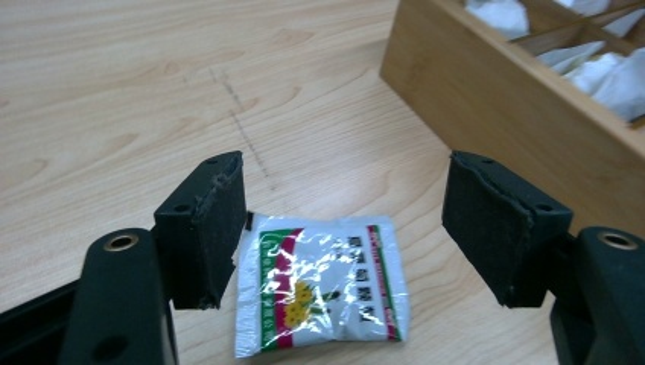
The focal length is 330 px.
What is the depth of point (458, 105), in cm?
20.7
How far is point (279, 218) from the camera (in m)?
0.182
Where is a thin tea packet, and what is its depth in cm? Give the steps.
Pixel: (323, 291)
Endpoints: (239, 285), (405, 285)
Span in pixels = 405 - 239 = 166 px
Real span ≈ 8.1 cm
Distance = focal length × real span / span in pixels = 330 × 8.1 / 166 = 16.1 cm
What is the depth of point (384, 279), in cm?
16.3
